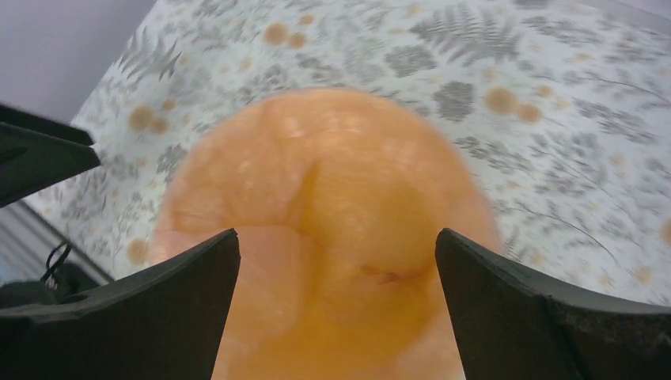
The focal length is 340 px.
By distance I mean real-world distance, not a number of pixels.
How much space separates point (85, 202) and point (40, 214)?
0.288 feet

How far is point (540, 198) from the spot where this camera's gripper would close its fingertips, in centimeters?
38.6

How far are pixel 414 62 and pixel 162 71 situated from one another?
16.41 inches

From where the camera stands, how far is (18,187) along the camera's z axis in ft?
0.639

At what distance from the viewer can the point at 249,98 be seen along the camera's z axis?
536 mm

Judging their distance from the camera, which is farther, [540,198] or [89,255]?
[89,255]

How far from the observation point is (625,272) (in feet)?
1.325

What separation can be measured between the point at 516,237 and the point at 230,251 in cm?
40.1

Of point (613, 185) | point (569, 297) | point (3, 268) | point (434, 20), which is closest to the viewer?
point (569, 297)

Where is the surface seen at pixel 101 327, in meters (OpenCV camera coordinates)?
(-0.044, 0.025, 0.063)

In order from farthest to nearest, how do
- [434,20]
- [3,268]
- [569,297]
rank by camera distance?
[3,268], [434,20], [569,297]

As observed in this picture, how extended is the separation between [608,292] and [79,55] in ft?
2.853

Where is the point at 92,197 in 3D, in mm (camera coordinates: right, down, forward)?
(-403, 6, 556)

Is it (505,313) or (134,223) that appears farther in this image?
(134,223)

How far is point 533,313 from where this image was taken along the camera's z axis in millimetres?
73

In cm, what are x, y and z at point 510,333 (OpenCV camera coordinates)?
(4.2, 3.4, 8.4)

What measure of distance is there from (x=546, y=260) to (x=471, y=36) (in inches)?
12.82

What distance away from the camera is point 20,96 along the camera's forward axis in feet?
1.800

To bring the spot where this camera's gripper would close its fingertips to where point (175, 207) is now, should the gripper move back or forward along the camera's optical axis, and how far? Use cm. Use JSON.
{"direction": "forward", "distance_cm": 10.2}

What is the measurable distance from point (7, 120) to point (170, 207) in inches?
5.74

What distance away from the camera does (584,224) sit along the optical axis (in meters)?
0.421

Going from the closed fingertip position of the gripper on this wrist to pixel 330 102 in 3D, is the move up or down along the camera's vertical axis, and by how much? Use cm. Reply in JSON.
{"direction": "up", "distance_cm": 8.5}

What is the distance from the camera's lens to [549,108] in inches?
17.85

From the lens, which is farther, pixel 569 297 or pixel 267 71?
pixel 267 71

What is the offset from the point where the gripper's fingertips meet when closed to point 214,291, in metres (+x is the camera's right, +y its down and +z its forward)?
(-0.042, 0.015, -0.032)

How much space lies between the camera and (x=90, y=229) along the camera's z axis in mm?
545

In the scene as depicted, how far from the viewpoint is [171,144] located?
54.6 cm
